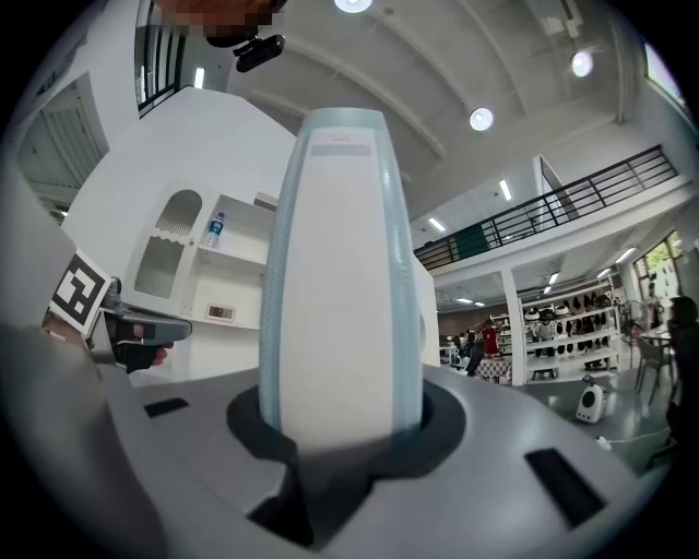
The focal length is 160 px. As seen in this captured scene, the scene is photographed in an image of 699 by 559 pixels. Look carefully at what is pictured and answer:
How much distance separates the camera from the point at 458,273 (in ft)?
11.815

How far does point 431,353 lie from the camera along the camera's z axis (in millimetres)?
1854

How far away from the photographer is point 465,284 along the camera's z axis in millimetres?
4193

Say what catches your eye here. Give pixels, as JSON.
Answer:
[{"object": "folder", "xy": [341, 274]}]

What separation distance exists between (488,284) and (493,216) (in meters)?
2.005

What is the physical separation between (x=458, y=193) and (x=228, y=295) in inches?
223.16

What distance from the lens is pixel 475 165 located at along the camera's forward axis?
11.416 ft

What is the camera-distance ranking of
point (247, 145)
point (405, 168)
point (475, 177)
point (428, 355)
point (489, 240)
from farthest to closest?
point (405, 168)
point (475, 177)
point (489, 240)
point (428, 355)
point (247, 145)

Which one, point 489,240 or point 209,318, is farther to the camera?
point 489,240

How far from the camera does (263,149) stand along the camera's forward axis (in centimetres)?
117.7

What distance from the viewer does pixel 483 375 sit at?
2.513 m

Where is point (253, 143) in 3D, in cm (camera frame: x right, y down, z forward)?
(-87.1, -119.7, 112.1)

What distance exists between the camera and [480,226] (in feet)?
10.862

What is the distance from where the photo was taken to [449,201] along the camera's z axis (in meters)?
4.333

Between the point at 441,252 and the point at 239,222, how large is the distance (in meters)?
4.441

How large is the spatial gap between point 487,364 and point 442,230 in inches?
176.91

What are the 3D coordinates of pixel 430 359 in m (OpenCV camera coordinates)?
(1.001, 1.046, 1.803)

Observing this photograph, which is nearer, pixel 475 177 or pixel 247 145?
pixel 247 145
